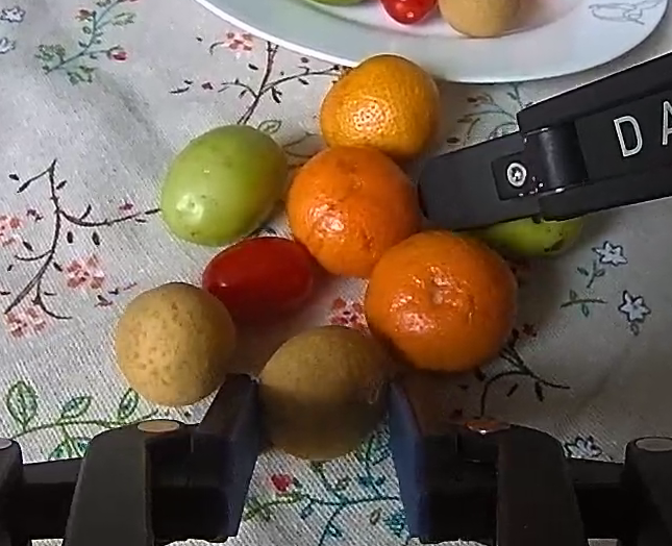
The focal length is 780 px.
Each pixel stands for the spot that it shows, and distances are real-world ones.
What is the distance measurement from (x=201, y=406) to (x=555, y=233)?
97 mm

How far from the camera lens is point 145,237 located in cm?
20.1

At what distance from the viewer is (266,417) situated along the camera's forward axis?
0.144 m

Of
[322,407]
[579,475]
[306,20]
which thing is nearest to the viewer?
[579,475]

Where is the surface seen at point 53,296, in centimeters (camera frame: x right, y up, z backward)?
(-7.1, -0.7, -18.8)

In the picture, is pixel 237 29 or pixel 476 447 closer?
pixel 476 447

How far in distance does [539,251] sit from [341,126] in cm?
6.1

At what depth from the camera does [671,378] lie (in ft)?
0.596

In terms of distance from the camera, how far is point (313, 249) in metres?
0.186

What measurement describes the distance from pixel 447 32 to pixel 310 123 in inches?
2.39

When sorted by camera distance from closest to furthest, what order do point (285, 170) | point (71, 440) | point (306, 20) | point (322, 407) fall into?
point (322, 407) → point (71, 440) → point (285, 170) → point (306, 20)

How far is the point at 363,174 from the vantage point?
0.183 metres

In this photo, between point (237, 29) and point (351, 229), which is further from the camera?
point (237, 29)

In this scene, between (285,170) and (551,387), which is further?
(285,170)

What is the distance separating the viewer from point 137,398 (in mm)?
172

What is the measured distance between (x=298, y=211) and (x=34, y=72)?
0.108 meters

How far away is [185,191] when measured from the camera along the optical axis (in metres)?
0.185

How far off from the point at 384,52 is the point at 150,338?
121 mm

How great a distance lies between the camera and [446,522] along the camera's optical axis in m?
0.104

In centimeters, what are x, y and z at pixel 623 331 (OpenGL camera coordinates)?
(7.3, -1.6, -18.9)

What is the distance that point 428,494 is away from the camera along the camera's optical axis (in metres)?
0.104

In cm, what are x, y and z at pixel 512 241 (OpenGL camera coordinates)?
(4.4, 0.8, -19.2)

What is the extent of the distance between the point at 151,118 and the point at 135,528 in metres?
0.168
